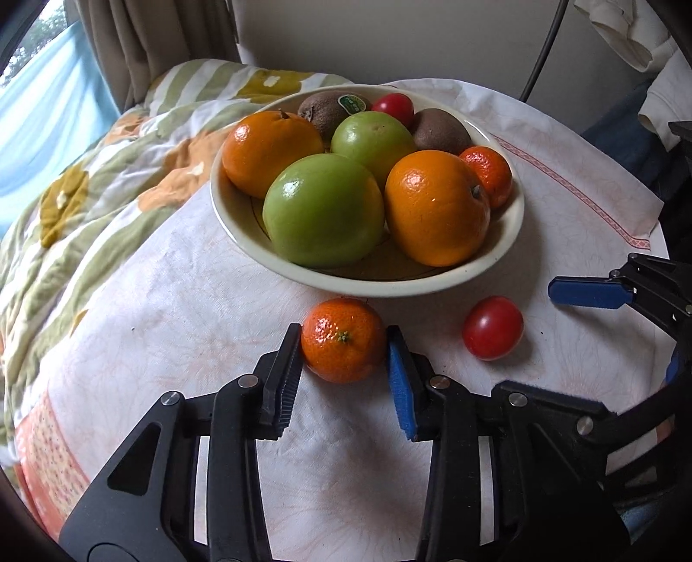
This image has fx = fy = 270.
<question>Depth of the loose mandarin at pixel (343, 340) from the viewer?</question>
<answer>Maybe 3.8 in.</answer>
<question>Estimate depth: pixel (203, 377).</question>
<answer>Around 4.5 in.</answer>
<question>From the tablecloth at pixel (173, 303), how far is the bowl at pixel (465, 272)?</question>
<answer>roughly 6.2 in</answer>
<question>does the camera sit more than 7 in from the bowl at pixel (465, 272)</question>
<answer>no</answer>
<question>Please compare the tablecloth at pixel (173, 303) and pixel (474, 60) and say which is nearer to the camera.</question>
<answer>The tablecloth at pixel (173, 303), I think.</answer>
<question>What distance is pixel (473, 282) from the camera at?</question>
<answer>The camera is 5.6 in from pixel (473, 282).</answer>
<question>Check whether pixel (141, 365) lies at a greater depth than pixel (453, 411).</question>
<answer>yes</answer>
